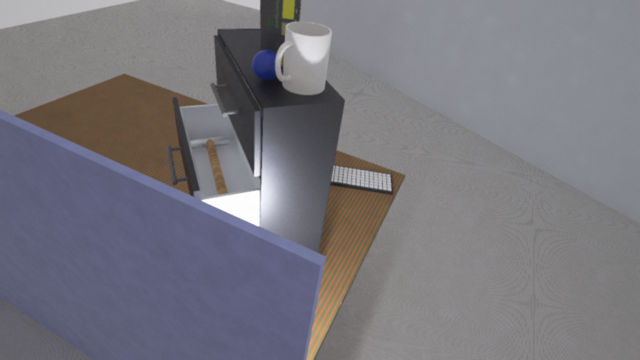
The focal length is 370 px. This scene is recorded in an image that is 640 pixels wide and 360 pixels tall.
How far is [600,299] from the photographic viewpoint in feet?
6.924

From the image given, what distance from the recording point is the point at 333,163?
79.2cm

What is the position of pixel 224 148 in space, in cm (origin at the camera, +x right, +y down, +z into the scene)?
(-28.2, -9.4, 108.8)

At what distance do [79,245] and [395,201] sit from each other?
6.574ft

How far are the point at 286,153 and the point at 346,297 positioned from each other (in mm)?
1389

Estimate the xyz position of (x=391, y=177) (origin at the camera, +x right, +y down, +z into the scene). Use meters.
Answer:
(0.312, -0.011, 1.616)

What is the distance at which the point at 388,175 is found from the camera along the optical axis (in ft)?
5.318

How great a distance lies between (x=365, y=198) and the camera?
150.4 cm

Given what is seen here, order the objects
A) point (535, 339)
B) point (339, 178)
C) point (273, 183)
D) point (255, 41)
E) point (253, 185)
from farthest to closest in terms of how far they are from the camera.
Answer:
point (535, 339) > point (339, 178) > point (253, 185) > point (255, 41) > point (273, 183)

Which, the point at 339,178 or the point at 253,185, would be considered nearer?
the point at 253,185

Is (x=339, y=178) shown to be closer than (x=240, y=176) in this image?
No

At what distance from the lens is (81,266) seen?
3.290 ft

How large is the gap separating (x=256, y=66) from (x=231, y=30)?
0.315 metres

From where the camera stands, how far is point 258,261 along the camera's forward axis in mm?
614

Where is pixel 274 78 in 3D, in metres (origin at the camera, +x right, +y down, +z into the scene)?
(-0.089, -0.201, 0.726)

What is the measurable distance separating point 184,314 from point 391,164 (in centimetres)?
228.5

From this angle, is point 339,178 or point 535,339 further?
point 535,339

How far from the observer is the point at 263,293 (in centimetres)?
66.2

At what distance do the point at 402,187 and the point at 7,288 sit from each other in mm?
2285

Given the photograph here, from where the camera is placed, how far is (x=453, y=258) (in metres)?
2.223

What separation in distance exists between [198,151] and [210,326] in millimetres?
483

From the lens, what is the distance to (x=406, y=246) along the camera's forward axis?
2.262 m

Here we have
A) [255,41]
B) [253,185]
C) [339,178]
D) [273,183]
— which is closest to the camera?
[273,183]
